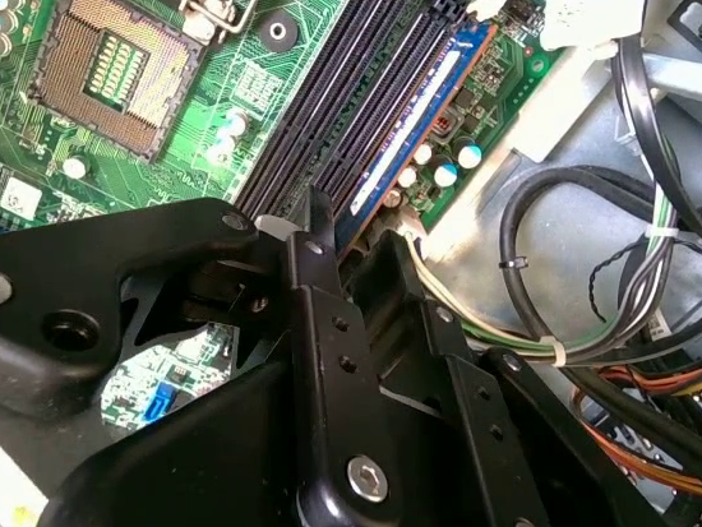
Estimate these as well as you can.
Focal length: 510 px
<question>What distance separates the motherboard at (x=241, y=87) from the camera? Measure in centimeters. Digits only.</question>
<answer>15.7</answer>
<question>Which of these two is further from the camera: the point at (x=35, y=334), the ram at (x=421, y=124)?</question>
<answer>ram at (x=421, y=124)</answer>
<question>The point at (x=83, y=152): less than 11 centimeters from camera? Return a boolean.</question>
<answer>false</answer>
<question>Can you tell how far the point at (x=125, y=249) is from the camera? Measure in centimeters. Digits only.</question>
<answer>8.2</answer>
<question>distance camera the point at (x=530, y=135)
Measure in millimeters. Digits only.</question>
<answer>179</answer>
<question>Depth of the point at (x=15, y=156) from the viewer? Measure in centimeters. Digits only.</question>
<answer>16.2</answer>
